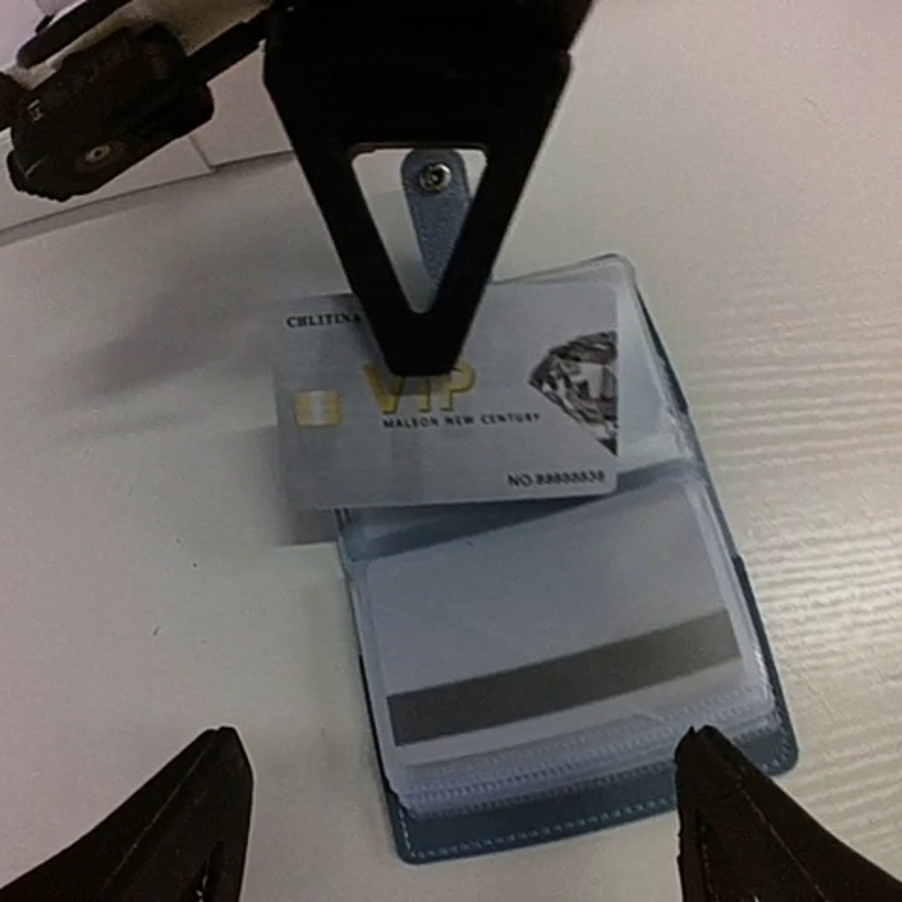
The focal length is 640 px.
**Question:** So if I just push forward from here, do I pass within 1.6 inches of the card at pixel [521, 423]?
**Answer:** Yes

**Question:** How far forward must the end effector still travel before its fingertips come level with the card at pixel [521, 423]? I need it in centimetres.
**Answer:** Roughly 8.3 centimetres

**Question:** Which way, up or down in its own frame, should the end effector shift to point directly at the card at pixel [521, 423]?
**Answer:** Up

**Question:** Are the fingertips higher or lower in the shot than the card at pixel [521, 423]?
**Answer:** Lower

